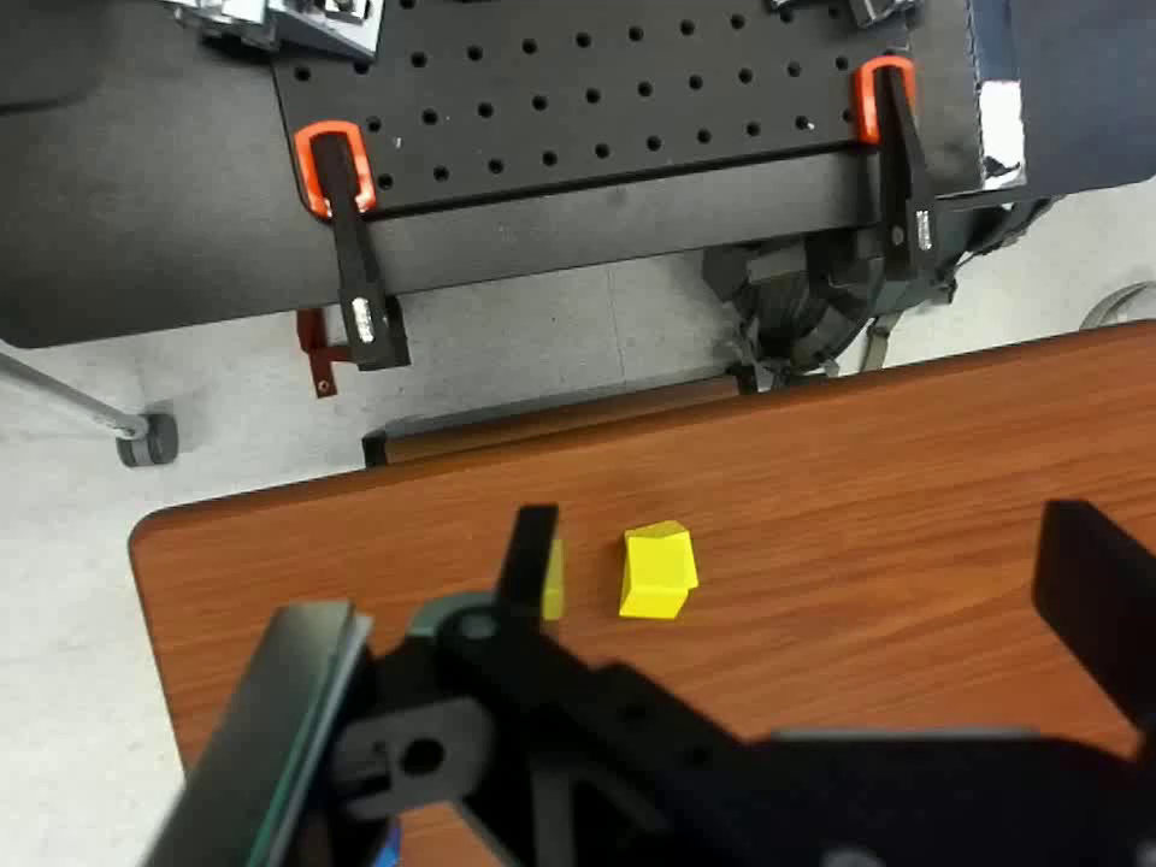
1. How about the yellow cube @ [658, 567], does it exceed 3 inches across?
Nope.
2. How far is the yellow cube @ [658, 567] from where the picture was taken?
It's 44.3 centimeters away.
